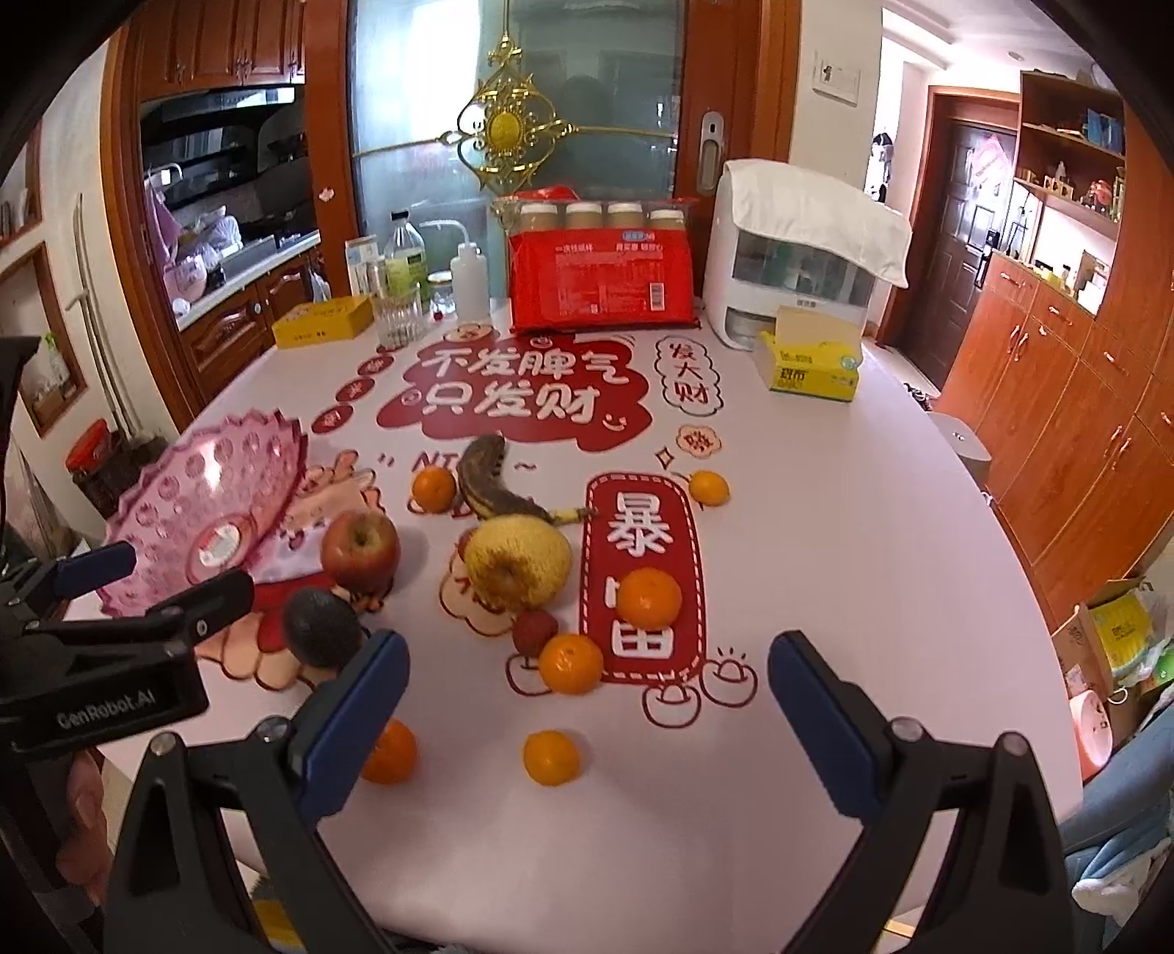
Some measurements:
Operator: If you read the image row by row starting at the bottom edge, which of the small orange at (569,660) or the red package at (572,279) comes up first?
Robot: the small orange
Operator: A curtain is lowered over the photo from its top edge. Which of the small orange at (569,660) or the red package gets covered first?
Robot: the red package
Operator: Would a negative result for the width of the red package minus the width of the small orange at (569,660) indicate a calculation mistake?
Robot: yes
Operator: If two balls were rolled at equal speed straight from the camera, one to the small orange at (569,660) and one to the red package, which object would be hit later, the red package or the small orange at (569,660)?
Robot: the red package
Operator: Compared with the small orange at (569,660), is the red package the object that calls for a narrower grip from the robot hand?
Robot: no
